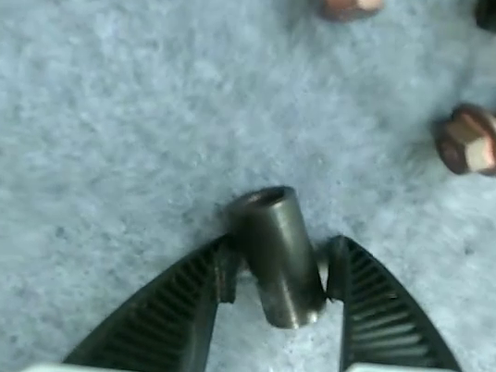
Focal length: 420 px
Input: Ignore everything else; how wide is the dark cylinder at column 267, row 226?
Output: Approx. 17 millimeters
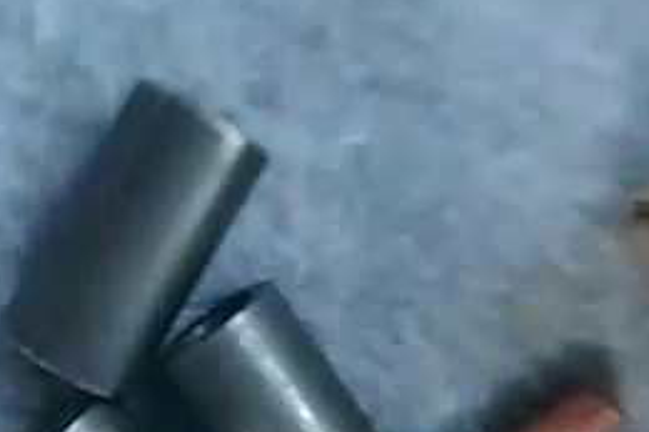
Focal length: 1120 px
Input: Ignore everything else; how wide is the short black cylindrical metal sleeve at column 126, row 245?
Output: Approx. 17 millimeters
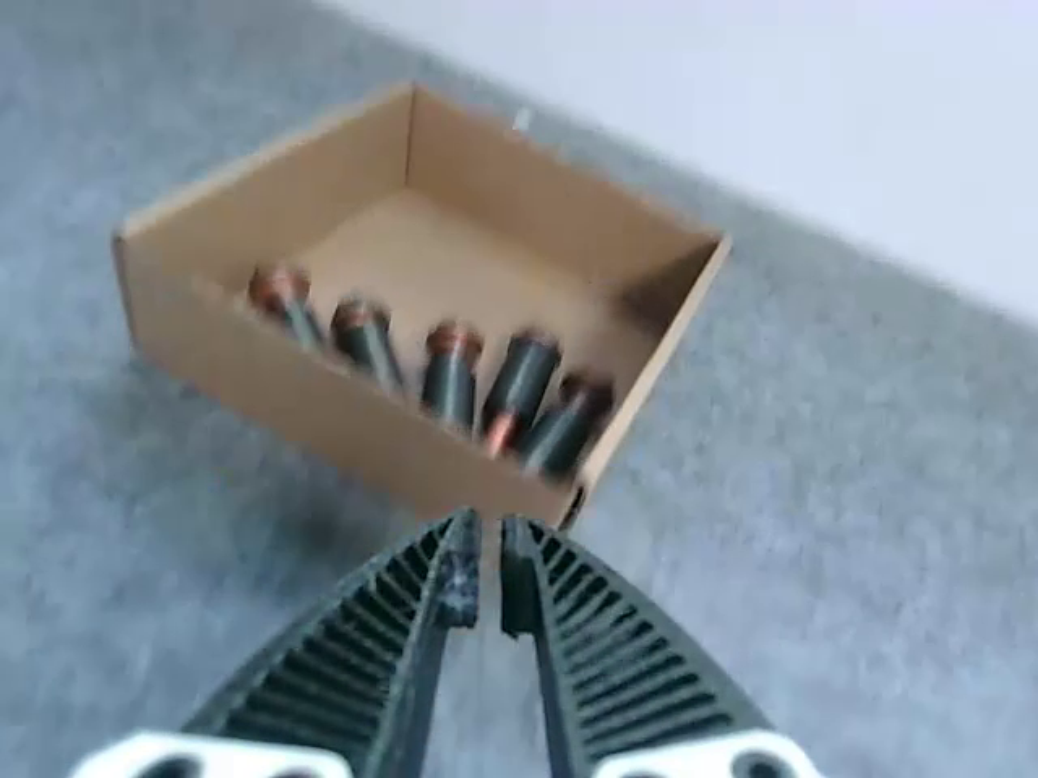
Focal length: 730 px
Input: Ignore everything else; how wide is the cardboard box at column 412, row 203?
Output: Approx. 150 millimeters
